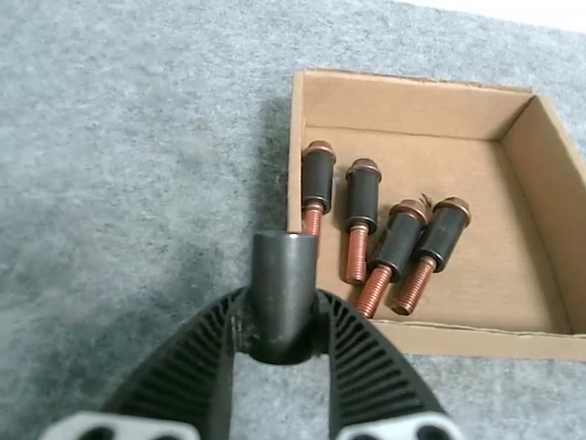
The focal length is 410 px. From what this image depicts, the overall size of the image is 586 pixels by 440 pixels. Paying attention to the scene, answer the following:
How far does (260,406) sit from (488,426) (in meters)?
0.096

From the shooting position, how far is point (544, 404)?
182 mm

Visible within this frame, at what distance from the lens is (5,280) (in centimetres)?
18.4

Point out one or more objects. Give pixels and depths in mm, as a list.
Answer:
- black sleeve (285, 260): 116 mm
- cardboard box (431, 102): 256 mm

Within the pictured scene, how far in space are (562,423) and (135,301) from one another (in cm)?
19.5

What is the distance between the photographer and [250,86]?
11.35 inches

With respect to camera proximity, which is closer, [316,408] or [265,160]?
[316,408]

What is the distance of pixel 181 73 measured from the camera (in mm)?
288

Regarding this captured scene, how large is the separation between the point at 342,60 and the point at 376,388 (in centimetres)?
28.3

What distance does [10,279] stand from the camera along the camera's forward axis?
0.184 metres

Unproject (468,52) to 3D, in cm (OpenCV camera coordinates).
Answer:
(13.9, -14.1, 35.0)

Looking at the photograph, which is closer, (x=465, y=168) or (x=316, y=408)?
(x=316, y=408)

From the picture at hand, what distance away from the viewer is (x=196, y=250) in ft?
0.671

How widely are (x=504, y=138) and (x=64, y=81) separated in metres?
0.292

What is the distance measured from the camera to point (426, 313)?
20.0 centimetres

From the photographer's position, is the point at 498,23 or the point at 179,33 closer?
the point at 179,33

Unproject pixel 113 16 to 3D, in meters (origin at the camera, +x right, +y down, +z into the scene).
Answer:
(-0.147, -0.157, 0.319)

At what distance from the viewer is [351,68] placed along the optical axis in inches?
12.45
